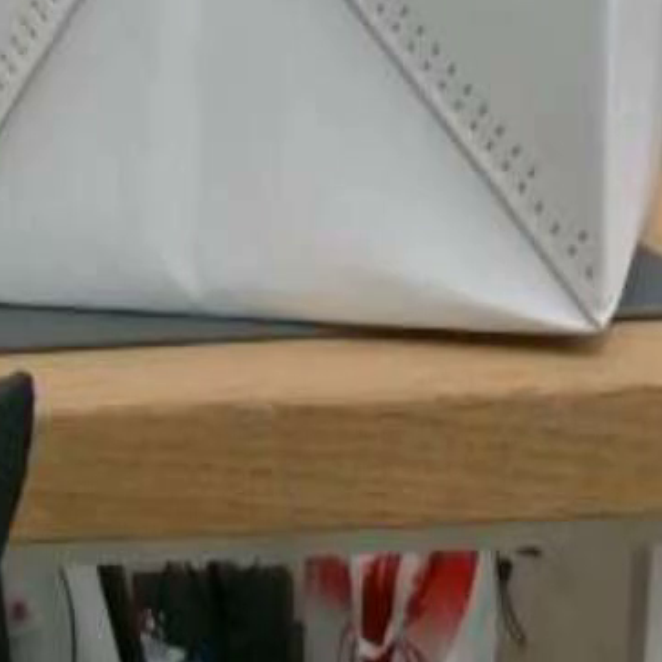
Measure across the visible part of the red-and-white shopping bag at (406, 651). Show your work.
Physical size ~ 30.5 cm
Edge pixels: (305, 651), (495, 651)
Size in the image = 495 - 305 = 190 px
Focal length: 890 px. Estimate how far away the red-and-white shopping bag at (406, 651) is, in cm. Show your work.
Depth = focal length * physical size / size in the image = 890 * 30.5 / 190 = 142.9 cm
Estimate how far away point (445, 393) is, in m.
0.166
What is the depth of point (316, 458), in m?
0.169
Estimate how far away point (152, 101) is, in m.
0.217
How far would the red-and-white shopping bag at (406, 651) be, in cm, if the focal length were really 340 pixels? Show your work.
Depth = focal length * physical size / size in the image = 340 * 30.5 / 190 = 54.6 cm
